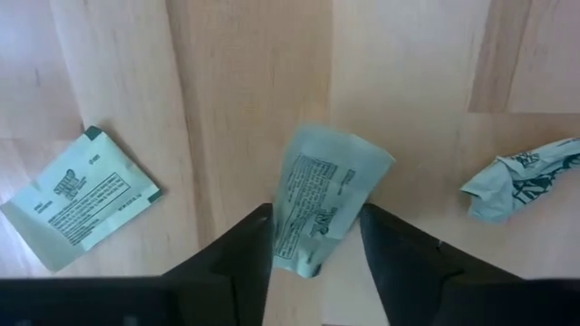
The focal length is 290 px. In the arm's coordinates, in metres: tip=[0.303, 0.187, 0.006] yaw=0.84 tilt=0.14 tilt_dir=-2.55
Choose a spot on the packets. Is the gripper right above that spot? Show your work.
Packets: pixel (319, 199)
Where the gripper would land: (319, 217)
Gap right in the image ≈ 0.000 m
Gap up in the image ≈ 0.008 m
Image right, in the arm's axes = (cos(yaw), sin(yaw)) = (cos(0.84), sin(0.84)) = (0.667, 0.745)
Image up, in the arm's axes = (-sin(yaw), cos(yaw)) = (-0.745, 0.667)
Move = gap right × image right + gap up × image up = 0.000 × (0.667, 0.745) + 0.008 × (-0.745, 0.667) = (-0.006, 0.005) m
New position = tip + move = (0.303, 0.187) + (-0.006, 0.005) = (0.297, 0.192) m
Length of the move = √((-0.006)² + 0.005²) = 0.008 m
Lined up (within 0.02 m)? 0.008 < 0.02, so yes
